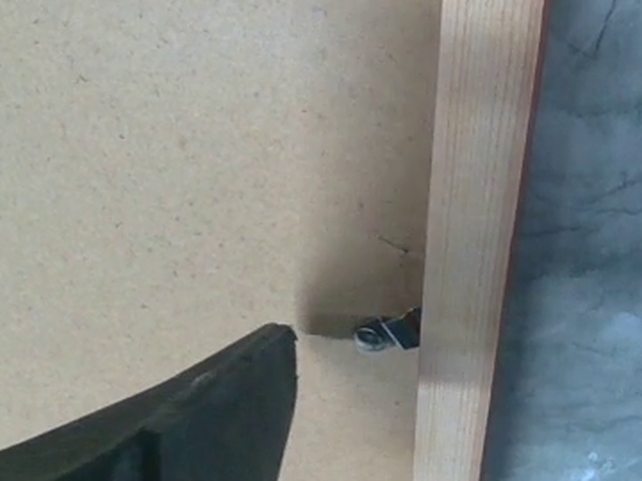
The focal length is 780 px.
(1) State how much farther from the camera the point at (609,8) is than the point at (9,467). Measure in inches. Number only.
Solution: 1.0
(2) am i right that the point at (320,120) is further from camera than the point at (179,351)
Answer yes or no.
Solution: no
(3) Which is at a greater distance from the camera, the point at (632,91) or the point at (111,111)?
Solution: point at (111,111)
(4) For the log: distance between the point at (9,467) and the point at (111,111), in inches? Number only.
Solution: 3.4
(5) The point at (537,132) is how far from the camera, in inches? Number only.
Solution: 5.2
